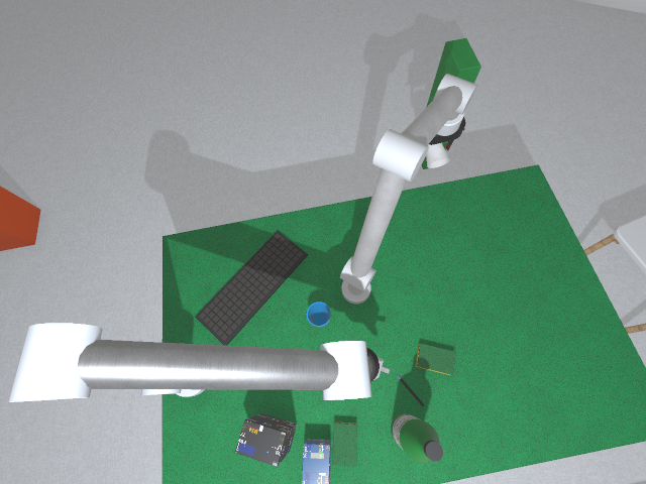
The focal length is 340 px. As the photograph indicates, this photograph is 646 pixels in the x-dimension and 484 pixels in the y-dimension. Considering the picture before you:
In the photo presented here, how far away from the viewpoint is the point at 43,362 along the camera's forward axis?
0.413 meters

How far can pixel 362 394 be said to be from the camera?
54.6 centimetres

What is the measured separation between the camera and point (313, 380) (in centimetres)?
54.0

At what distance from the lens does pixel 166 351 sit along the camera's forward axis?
1.568 feet

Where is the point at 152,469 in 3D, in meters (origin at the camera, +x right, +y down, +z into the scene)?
(-0.788, 1.055, 1.575)

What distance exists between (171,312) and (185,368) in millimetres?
607

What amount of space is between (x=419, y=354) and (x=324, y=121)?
181.7 cm

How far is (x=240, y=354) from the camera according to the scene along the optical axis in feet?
1.685

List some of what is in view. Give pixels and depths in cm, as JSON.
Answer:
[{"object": "sponge", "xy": [344, 444], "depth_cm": 83.2}, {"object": "bottle", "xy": [416, 439], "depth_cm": 65.9}, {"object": "cup", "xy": [436, 154], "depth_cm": 101.8}]

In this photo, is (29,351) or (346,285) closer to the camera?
(29,351)

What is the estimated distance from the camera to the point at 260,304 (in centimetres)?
100.1

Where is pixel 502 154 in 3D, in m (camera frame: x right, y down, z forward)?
(1.124, -0.548, 2.133)

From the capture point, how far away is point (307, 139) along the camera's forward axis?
89.13 inches

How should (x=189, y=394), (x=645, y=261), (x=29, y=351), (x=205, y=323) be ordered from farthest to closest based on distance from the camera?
(x=645, y=261) > (x=205, y=323) > (x=189, y=394) > (x=29, y=351)

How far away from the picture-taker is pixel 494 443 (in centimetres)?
84.5

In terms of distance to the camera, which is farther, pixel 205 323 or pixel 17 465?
pixel 17 465

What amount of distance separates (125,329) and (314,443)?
1468mm

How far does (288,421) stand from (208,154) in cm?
186.1
